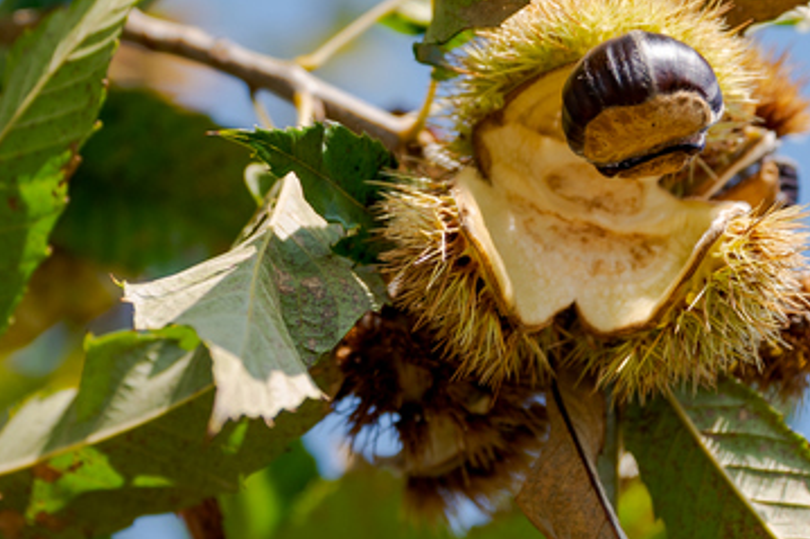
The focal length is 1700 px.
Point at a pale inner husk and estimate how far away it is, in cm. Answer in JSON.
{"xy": [578, 224], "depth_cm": 29.6}
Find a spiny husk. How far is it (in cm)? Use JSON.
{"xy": [608, 364], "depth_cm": 29.2}
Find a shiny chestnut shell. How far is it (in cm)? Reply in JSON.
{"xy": [639, 104], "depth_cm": 26.9}
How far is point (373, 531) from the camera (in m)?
0.435
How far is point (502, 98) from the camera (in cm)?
30.4
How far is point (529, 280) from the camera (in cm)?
28.6
